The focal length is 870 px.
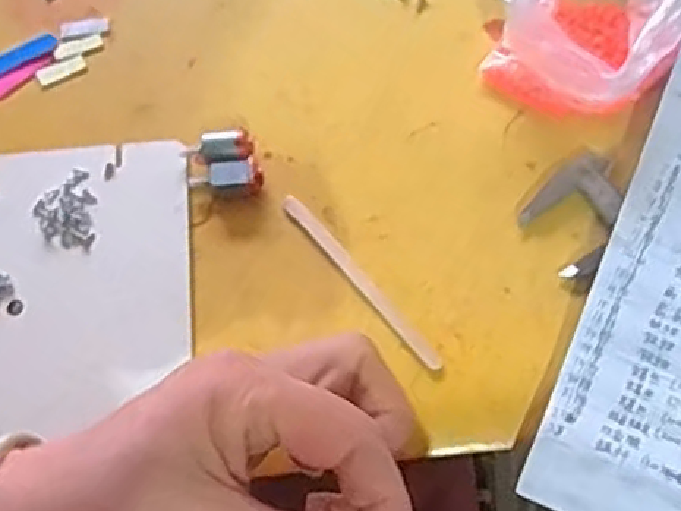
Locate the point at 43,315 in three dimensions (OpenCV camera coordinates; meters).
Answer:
(-0.151, 0.031, 0.447)

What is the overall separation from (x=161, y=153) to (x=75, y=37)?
3.79 inches

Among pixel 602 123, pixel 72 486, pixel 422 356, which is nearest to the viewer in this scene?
pixel 72 486

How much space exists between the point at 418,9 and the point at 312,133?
0.102m

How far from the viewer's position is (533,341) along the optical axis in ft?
1.409

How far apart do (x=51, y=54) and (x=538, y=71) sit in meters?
0.275

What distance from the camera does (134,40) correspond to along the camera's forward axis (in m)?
0.513

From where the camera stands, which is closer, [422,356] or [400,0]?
[422,356]

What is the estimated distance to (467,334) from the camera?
431mm

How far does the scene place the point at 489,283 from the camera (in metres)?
0.443

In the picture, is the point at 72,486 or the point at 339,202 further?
the point at 339,202

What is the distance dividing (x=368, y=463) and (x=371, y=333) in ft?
0.555

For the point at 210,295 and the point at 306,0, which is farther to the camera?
the point at 306,0

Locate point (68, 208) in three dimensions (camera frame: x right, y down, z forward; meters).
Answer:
(-0.144, -0.024, 0.466)

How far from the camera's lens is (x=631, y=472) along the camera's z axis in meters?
0.398

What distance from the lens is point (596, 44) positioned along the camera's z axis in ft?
1.604

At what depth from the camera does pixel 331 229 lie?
1.509 ft

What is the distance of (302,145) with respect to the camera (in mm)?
480

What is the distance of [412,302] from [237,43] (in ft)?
0.618

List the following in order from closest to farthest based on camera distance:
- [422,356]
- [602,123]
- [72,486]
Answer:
[72,486] → [422,356] → [602,123]

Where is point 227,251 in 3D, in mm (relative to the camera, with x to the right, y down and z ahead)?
(-59, -2, 458)

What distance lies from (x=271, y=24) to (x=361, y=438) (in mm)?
317

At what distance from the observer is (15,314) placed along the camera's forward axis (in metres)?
0.447
